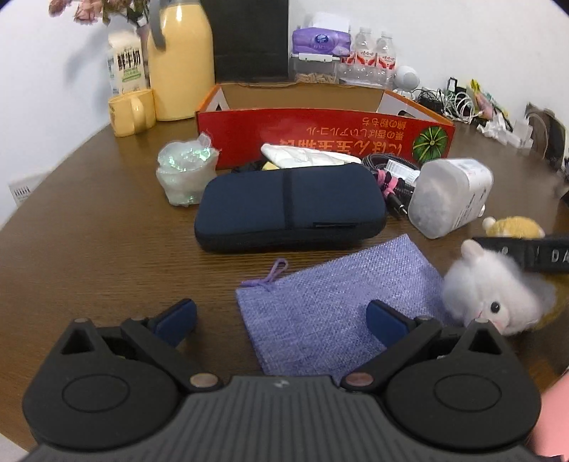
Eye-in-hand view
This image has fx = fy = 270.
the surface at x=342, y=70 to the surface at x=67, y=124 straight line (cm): 90.5
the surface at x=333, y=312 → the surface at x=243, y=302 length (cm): 5.4
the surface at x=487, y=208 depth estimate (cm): 26.1
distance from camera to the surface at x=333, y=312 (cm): 15.3
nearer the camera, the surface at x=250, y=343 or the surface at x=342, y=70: surface at x=250, y=343
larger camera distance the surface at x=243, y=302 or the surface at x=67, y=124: surface at x=67, y=124
